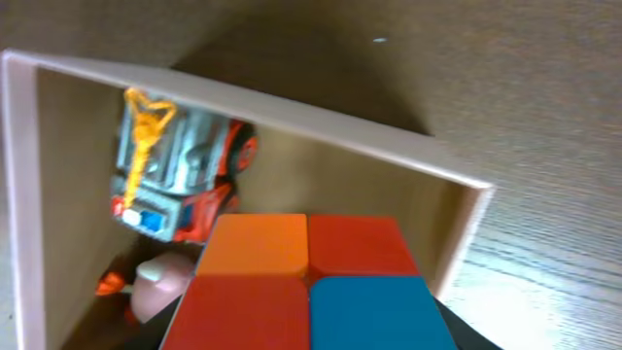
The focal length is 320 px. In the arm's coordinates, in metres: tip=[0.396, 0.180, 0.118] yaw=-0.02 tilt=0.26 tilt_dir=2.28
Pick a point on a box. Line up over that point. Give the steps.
Box: at (342, 164)
Spot straight below the gripper: (341, 183)
Error right in the image: about 0.001 m
Error up in the image: about 0.013 m
Image right, in the arm's axes = (cos(yaw), sin(yaw)) = (cos(-0.02), sin(-0.02)) = (1.000, -0.020)
Image up, in the arm's axes = (-sin(yaw), cos(yaw)) = (0.020, 1.000)
Move = error right * image right + error up * image up = 0.001 * (1.000, -0.020) + 0.013 * (0.020, 1.000) = (0.001, 0.013) m
New position = tip + move = (0.396, 0.180) + (0.001, 0.013) = (0.397, 0.193) m
Length of the move = sqrt(0.001^2 + 0.013^2) = 0.013 m
Lined up before moving (within 0.02 m)? 0.013 < 0.02, so yes
